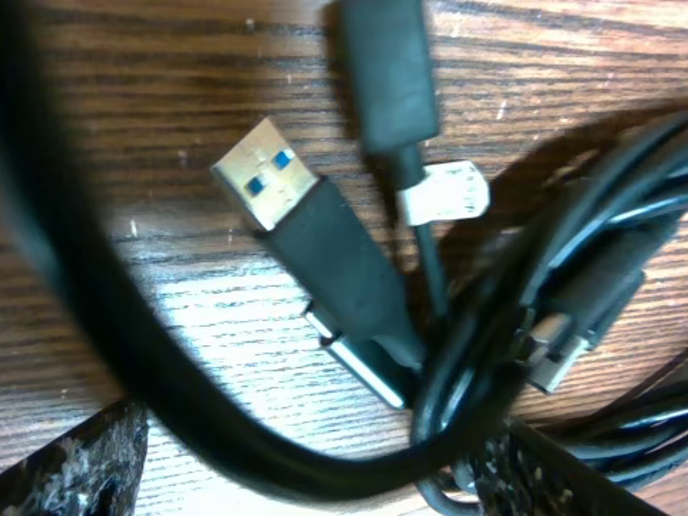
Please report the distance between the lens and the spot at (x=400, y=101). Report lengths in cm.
7.2 cm

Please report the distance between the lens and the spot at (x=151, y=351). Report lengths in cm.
8.6 cm

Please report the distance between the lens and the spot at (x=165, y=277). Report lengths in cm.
8.0 cm

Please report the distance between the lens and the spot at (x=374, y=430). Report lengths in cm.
11.7 cm

